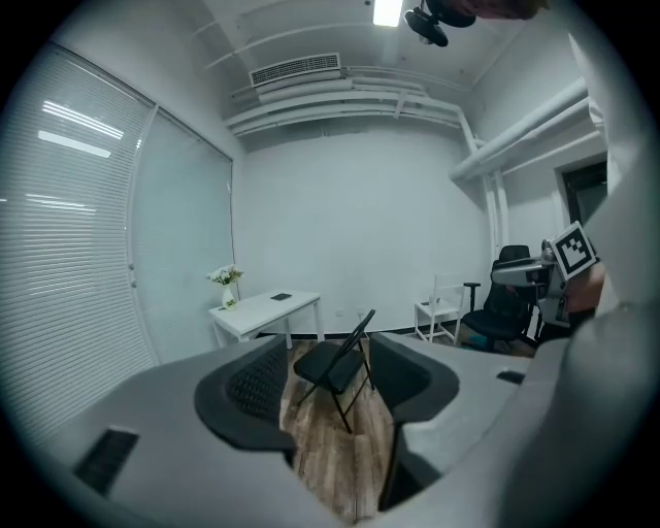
**Is the point at x=221, y=168 less than 0.58 m out from the lens?
a: No
b: Yes**
a

**Is the point at x=359, y=192 less than 0.7 m out from the lens?
a: Yes
b: No**
b

**Is the point at x=449, y=264 less than 0.8 m out from the lens?
a: Yes
b: No**
b

**Is the point at x=318, y=318 less than 0.6 m out from the lens?
a: Yes
b: No**
b

